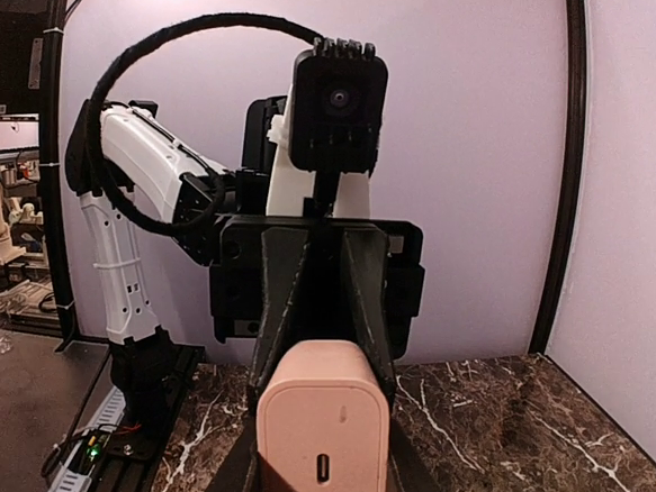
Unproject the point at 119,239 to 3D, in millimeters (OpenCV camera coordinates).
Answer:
(-254, -7, 425)

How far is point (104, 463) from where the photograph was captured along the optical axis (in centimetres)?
39.2

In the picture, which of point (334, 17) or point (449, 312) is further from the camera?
point (449, 312)

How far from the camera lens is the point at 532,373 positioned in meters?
0.655

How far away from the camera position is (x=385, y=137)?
0.639 metres

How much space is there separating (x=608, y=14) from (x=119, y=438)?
108.6cm

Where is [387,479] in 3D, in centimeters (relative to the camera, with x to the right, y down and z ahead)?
(1.4, 5.4, 7.7)

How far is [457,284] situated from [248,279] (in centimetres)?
64.1

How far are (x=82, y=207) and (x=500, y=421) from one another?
0.668m

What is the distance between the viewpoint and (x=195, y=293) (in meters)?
0.691

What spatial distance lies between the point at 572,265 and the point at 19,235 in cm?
158.8

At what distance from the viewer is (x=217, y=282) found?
0.155 m

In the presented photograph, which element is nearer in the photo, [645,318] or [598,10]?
[645,318]

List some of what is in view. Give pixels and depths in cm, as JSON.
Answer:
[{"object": "small oval port", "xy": [323, 464], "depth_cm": 7.3}]

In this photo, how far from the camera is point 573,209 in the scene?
2.237 feet

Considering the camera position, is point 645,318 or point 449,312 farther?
point 449,312

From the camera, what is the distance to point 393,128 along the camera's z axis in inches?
25.05

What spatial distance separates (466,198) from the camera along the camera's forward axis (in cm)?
68.3
